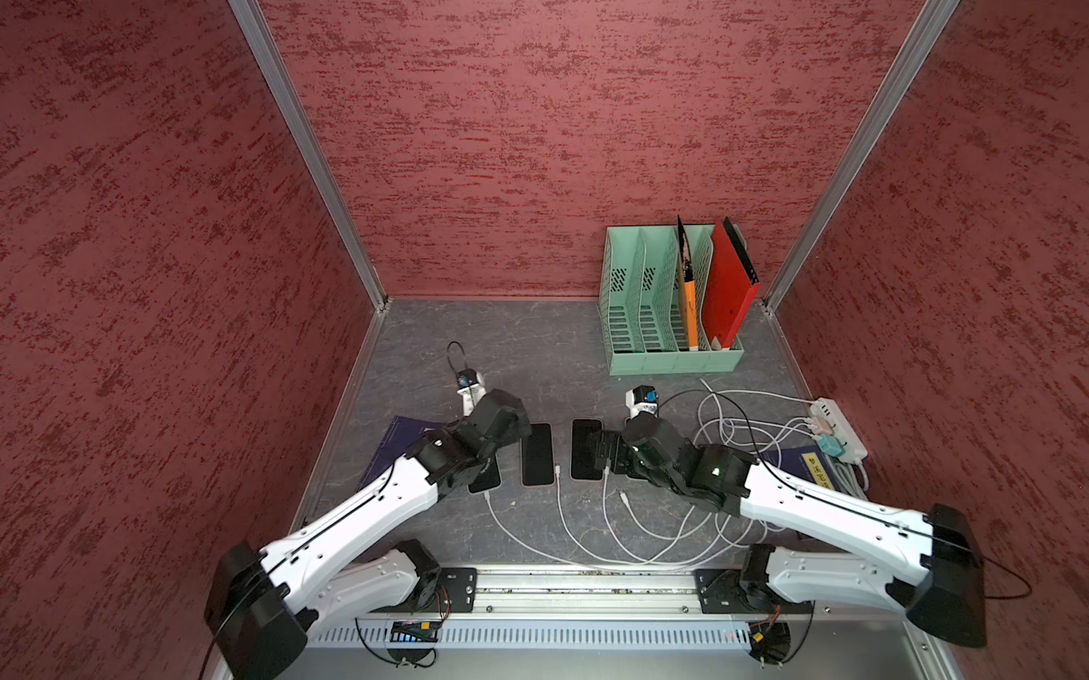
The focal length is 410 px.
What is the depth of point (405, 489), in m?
0.496
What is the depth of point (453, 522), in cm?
83.4
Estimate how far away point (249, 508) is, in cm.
75.5
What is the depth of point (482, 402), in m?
0.588
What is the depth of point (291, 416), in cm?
86.9
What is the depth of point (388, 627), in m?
0.723
